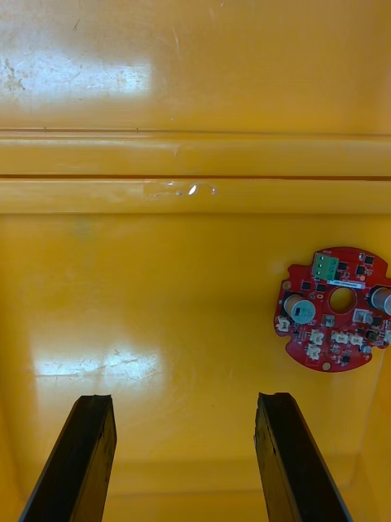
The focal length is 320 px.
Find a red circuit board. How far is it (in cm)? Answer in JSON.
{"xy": [329, 339], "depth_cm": 22.5}
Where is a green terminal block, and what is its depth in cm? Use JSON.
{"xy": [322, 267], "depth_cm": 21.6}
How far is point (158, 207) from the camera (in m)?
0.141
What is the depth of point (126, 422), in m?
0.261
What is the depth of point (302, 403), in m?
0.261
